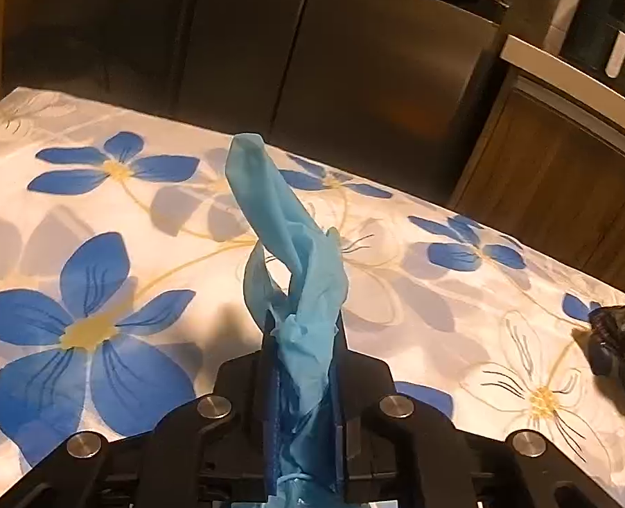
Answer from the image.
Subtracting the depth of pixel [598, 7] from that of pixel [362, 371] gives -25.3 in.
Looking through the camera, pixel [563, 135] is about 26.5 in away.
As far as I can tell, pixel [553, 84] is 25.0 in from the camera.
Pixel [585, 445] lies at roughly 6.8 in from the camera.
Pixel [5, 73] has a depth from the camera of 27.4 in.
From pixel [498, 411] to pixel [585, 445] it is 2.4 in.
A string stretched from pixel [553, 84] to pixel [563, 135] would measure 3.9 in.
